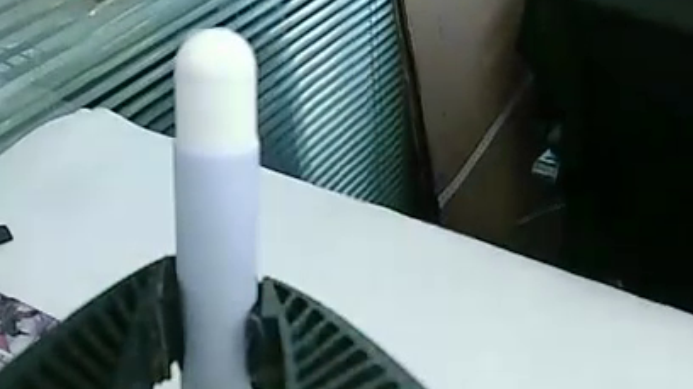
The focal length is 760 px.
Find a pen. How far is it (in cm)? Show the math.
Position in the image: (213, 201)
Endpoints: (183, 299), (256, 300)
Size in the image = √((256 − 183)² + (300 − 299)²) = 73 px
Actual size ≈ 1.3 cm
Depth = focal length × actual size / size in the image = 760 × 1.3 / 73 = 13.5 cm
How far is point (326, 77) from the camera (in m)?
1.27
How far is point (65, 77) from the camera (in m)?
0.86
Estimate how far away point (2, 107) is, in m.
0.80
